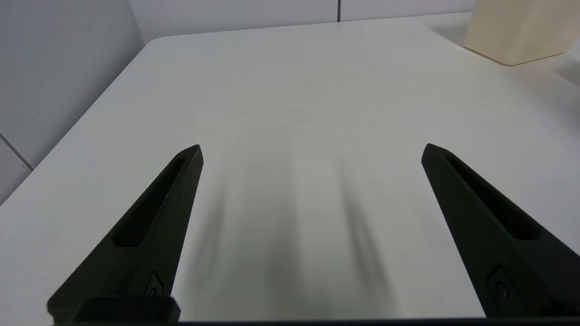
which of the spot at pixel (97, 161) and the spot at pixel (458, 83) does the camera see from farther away The spot at pixel (458, 83)
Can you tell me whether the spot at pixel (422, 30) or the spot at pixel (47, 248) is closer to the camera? The spot at pixel (47, 248)
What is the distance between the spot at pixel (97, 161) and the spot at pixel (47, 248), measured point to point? 10.0 cm
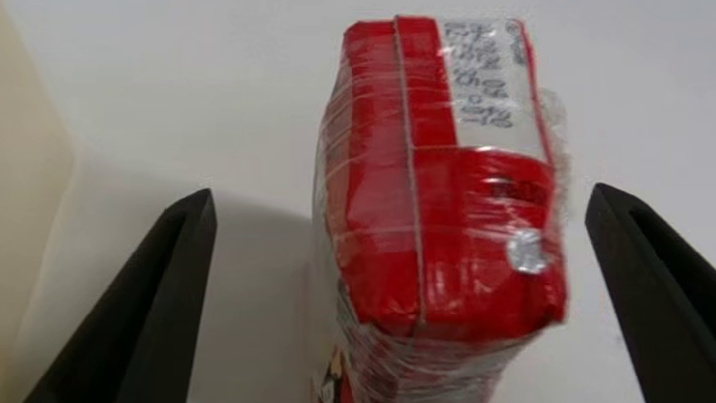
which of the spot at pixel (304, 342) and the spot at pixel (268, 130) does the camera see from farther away The spot at pixel (268, 130)
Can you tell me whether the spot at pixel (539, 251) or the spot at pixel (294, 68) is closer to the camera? The spot at pixel (539, 251)
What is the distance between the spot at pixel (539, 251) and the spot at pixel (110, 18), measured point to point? 18.5 cm
